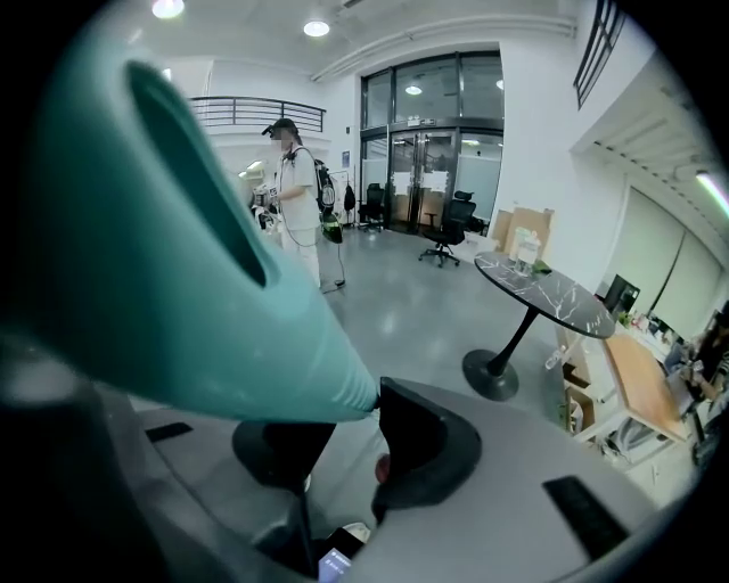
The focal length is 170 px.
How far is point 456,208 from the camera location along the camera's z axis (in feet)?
7.852

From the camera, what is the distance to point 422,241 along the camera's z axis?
3.492 m

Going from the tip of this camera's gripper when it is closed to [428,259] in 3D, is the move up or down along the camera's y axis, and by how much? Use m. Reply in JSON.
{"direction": "up", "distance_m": 0.600}

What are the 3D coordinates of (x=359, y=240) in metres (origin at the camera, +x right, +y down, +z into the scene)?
(-0.096, -1.049, 3.403)

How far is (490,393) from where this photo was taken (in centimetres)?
82.6

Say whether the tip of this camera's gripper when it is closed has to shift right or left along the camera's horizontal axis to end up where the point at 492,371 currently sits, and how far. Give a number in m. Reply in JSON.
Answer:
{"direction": "right", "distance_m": 0.852}

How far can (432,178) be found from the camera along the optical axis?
3.179 meters

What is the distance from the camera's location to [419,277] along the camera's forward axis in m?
2.145

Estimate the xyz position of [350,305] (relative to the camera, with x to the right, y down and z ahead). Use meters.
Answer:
(-0.131, 0.126, 1.612)

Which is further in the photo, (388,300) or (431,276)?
(431,276)

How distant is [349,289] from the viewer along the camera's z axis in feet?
6.060

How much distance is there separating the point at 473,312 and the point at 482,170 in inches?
117.82

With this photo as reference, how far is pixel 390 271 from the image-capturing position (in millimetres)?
2244

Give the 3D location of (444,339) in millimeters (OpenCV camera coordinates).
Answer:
(637, 375, 1261)

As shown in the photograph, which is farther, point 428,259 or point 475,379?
point 428,259

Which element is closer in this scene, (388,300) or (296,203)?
(296,203)

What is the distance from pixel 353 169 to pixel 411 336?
13.238ft

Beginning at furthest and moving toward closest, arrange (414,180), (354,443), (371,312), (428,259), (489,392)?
1. (414,180)
2. (428,259)
3. (371,312)
4. (489,392)
5. (354,443)

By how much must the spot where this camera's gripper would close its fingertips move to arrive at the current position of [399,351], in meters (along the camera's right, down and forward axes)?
(0.257, 0.367, 1.070)

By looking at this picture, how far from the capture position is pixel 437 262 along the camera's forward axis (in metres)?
2.600

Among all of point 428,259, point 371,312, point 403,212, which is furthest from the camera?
point 403,212

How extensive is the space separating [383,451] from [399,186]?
4.558m

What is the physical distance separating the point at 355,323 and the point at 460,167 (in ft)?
12.158

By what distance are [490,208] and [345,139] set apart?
3582mm

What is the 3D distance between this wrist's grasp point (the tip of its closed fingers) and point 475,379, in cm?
120.1

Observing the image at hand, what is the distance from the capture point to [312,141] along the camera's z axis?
326.7cm

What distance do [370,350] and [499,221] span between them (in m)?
3.303
